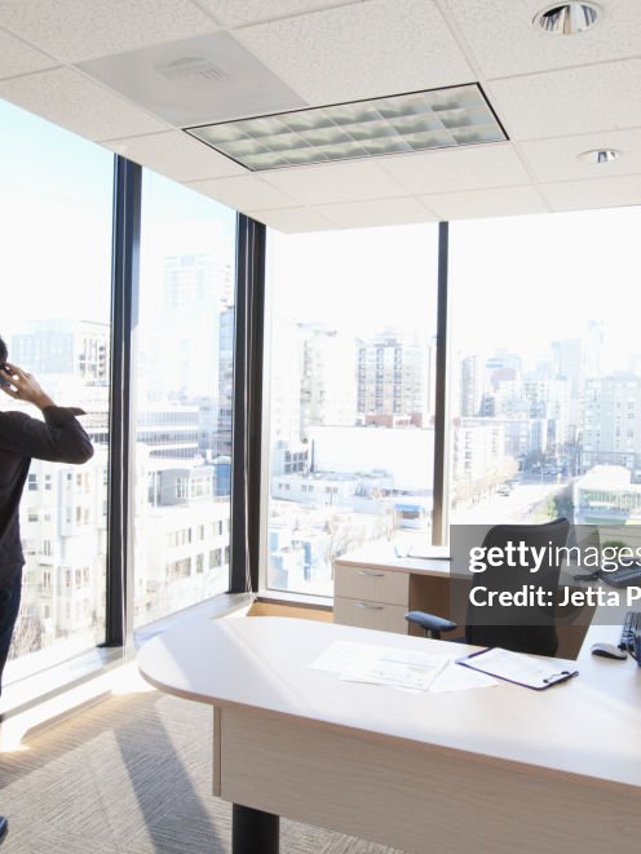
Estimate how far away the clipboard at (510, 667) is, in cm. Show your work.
Edges: (460, 658), (570, 679)
Actual size ≈ 32.3 cm
Apparent size = √((570 - 460)² + (679 - 658)²) = 112 px
Focal length ≈ 720 px
Distance from the camera = focal length × actual size / apparent size = 720 × 32.3 / 112 = 207.6 cm
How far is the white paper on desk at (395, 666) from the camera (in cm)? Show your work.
Edges: (346, 662), (441, 673)
Actual size ≈ 27.8 cm
Apparent size = √((441 - 346)² + (673 - 662)²) = 96 px
Distance from the camera = focal length × actual size / apparent size = 720 × 27.8 / 96 = 208.5 cm
